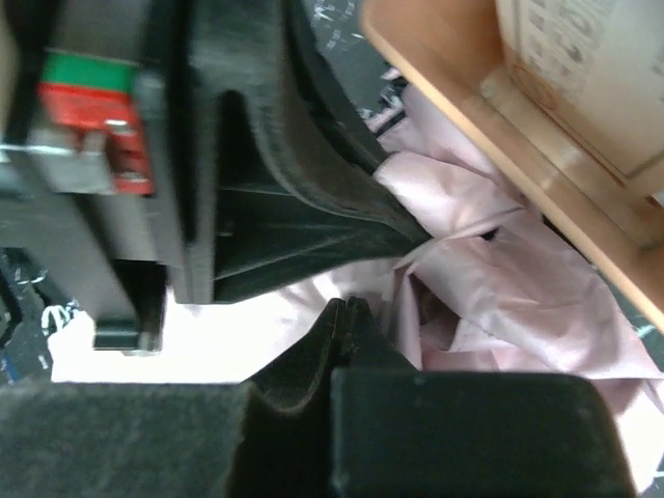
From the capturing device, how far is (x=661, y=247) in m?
0.126

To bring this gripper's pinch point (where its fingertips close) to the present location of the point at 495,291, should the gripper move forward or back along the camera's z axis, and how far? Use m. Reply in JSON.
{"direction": "back", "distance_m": 0.036}

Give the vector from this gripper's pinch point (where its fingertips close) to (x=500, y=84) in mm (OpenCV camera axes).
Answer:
(53, -76, 0)

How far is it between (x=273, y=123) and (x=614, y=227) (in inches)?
4.76

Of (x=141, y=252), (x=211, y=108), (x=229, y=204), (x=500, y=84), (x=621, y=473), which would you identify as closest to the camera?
(x=621, y=473)

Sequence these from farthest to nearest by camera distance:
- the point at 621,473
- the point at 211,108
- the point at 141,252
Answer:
the point at 141,252 > the point at 211,108 > the point at 621,473

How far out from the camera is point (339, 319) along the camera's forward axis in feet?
0.390

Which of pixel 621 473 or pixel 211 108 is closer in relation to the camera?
pixel 621 473

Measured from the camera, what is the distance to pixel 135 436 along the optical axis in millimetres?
32

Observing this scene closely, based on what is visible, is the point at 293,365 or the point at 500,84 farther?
the point at 500,84

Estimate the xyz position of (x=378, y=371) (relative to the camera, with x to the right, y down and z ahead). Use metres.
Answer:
(0.004, 0.009, 0.034)

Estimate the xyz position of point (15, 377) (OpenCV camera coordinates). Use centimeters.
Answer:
(-25.5, 10.4, 38.1)

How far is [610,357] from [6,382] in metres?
0.445

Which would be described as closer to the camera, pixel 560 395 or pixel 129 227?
pixel 560 395

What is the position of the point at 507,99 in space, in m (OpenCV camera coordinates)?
(0.060, -0.051, 0.149)

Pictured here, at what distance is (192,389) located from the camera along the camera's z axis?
0.034 metres

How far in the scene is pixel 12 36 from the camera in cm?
4.8

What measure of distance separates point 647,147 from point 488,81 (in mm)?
77

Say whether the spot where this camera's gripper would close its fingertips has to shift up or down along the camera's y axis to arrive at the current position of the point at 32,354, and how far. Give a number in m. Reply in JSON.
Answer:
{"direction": "down", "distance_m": 0.062}

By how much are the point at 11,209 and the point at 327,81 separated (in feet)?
0.236

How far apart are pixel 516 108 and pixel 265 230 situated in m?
0.095

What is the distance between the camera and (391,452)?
0.099ft

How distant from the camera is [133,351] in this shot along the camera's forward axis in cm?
11.6

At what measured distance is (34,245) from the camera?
70 mm

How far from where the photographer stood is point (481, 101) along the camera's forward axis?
0.150 meters

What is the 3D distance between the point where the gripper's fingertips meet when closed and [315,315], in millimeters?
11

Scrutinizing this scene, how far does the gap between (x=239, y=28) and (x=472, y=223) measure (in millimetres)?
88
